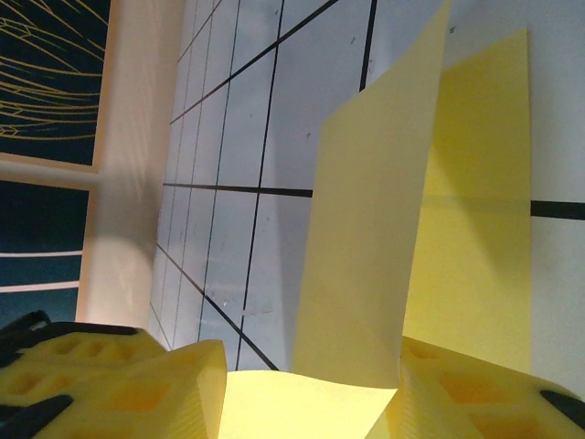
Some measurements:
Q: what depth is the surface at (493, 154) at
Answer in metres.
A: 0.102 metres
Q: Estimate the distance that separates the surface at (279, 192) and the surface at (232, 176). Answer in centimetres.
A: 9.0 centimetres
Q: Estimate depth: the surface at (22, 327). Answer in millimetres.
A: 161 millimetres
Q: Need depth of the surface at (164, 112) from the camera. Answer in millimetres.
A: 657 millimetres
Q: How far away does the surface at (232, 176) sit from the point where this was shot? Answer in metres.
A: 0.297 metres
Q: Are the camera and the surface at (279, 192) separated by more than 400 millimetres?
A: no
